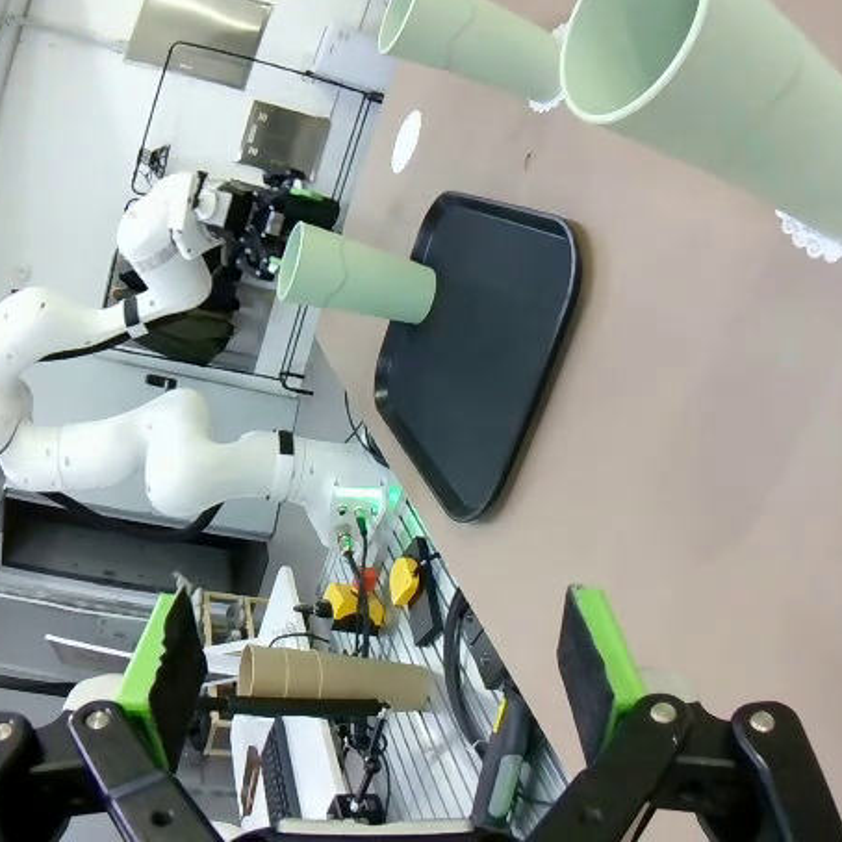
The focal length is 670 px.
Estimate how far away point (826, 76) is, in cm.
19.0
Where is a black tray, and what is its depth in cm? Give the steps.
Position in the image: (464, 373)
Endpoints: (429, 484), (517, 209)
Size in pixels = √((517 - 429)² + (484 - 209)²) = 289 px
Physical size ≈ 26.6 cm
Depth = focal length × physical size / size in pixels = 670 × 26.6 / 289 = 61.7 cm
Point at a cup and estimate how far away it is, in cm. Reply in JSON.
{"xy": [683, 62], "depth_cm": 17.4}
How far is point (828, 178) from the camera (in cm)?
21.4
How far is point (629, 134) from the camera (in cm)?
21.7
